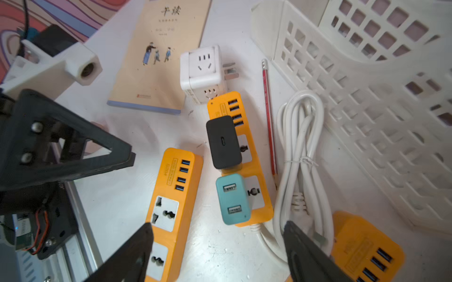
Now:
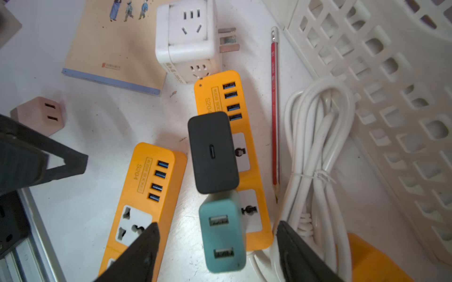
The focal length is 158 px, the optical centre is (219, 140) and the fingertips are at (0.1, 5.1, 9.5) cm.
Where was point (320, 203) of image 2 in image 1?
[306, 181]
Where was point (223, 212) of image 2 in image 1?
[232, 181]
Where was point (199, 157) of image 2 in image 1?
[214, 145]
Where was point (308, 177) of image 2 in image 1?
[296, 162]
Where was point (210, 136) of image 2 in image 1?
[221, 131]
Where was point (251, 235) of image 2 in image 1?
[255, 211]
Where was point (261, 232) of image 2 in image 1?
[264, 207]
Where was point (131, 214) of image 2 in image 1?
[162, 202]
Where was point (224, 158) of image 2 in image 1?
[231, 144]
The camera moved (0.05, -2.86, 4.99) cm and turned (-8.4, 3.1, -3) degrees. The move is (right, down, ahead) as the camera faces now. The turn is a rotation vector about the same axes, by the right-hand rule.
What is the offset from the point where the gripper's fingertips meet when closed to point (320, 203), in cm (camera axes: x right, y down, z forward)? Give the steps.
In image 1: (306, 181)
Lens distortion: small
With the camera's turn undone = (306, 181) rotated by (8.4, -3.1, 3) degrees = (291, 160)
Disparity in y = 160 - 203 = -43 px
Pixels from centre = 160 - 140 = 20 px
Depth = (focal length * move down - pixels from centre * move ahead) / disparity = (158 * (-2.86) - 20 * 4.99) / (-43) = (-451.88 - 99.8) / (-43) = -551.68 / (-43) = 12.8 cm
Right of the camera: about 8.2 cm
Down from the camera: about 4.8 cm
From the fingertips = (right, down, depth) - fingertips = (8.2, 4.8, 12.8) - (0.1, 5.1, 9.5) = (8.1, -0.3, 3.3) cm
Between the fingers? no
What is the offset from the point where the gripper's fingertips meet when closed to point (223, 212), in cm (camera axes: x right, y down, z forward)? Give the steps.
In image 1: (232, 181)
Lens distortion: small
With the camera's turn undone = (232, 181) rotated by (8.4, -3.1, 3) degrees = (222, 157)
Disparity in y = 157 - 212 = -55 px
Pixels from centre = 157 - 140 = 17 px
Depth = (focal length * move down - pixels from centre * move ahead) / disparity = (158 * (-2.86) - 17 * 4.99) / (-55) = (-451.88 - 84.83) / (-55) = -536.71 / (-55) = 9.8 cm
Right of the camera: about 0.3 cm
Down from the camera: about 4.1 cm
From the fingertips = (right, down, depth) - fingertips = (0.3, 4.1, 9.8) - (0.1, 5.1, 9.5) = (0.2, -1.0, 0.3) cm
Between the fingers? maybe
